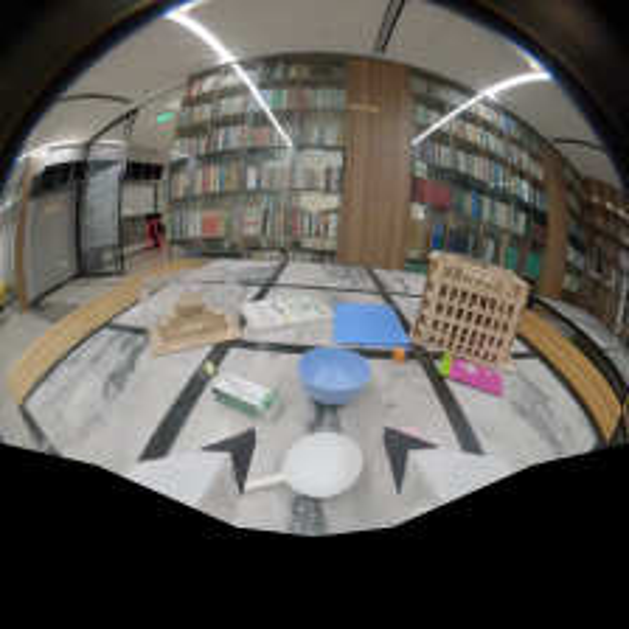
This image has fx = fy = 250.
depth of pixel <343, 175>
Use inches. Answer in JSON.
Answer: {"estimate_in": 81.6}
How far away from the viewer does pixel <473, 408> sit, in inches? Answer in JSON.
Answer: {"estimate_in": 17.8}
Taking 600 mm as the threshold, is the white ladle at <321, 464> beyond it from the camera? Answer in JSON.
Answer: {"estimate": false}
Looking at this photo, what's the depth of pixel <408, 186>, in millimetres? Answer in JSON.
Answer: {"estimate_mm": 2030}
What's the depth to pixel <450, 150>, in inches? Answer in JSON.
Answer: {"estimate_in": 71.4}
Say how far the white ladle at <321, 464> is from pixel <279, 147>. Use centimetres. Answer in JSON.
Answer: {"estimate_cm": 259.9}
